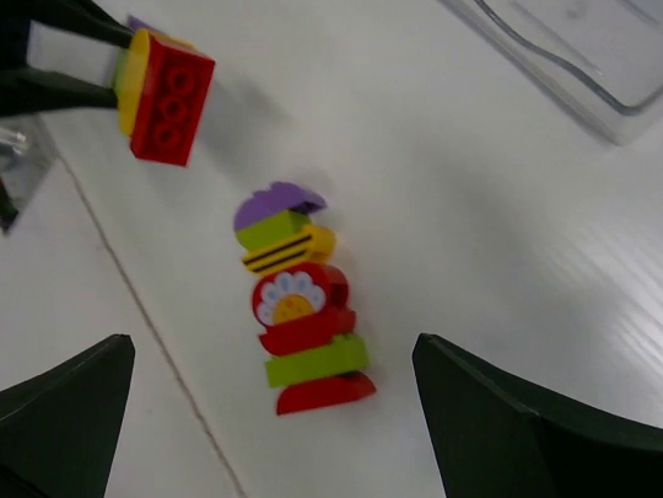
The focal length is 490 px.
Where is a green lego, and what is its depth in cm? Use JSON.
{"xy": [344, 357], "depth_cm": 30.3}
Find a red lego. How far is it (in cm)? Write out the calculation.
Location: (178, 78)
Opposite edges: (161, 161), (183, 45)
Apparent size = √((183 − 161)² + (161 − 45)²) = 118 px
Real size ≈ 6.4 cm
Depth = focal length × real size ÷ apparent size = 490 × 6.4 ÷ 118 = 26.6 cm
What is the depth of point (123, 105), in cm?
29.0
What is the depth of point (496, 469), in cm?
9.6
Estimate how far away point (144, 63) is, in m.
0.26
